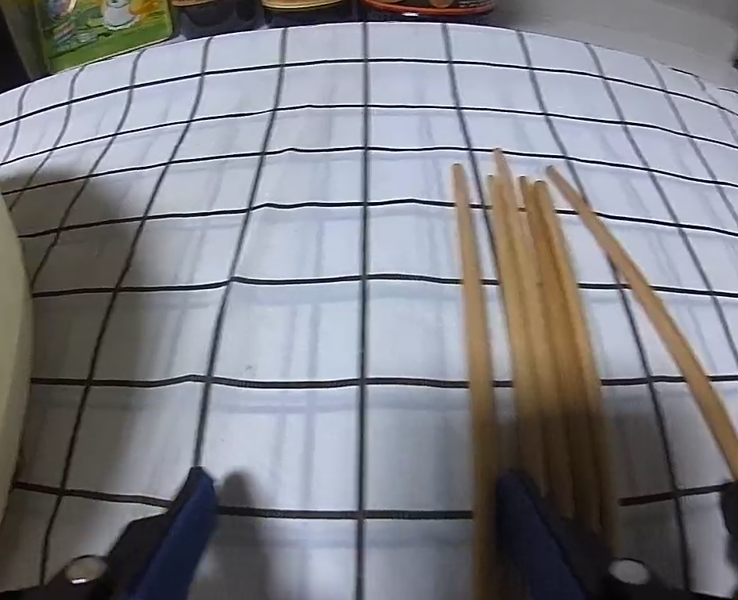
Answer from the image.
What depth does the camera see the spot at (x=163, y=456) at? About 12.5 cm.
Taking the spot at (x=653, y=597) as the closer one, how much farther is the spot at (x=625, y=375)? About 8.0 cm.
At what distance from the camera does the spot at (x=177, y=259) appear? About 17.2 cm.
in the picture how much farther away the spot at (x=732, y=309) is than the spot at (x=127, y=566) About 8.7 cm.
